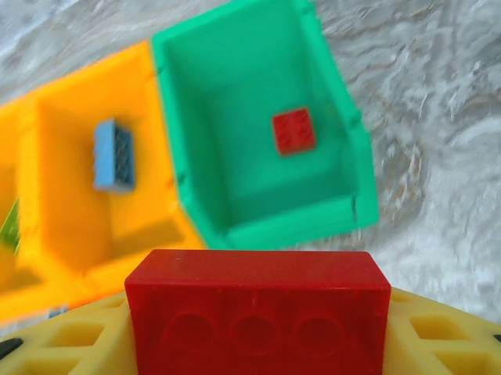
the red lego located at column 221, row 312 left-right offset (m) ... left 0.007
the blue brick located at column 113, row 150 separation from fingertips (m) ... 0.236
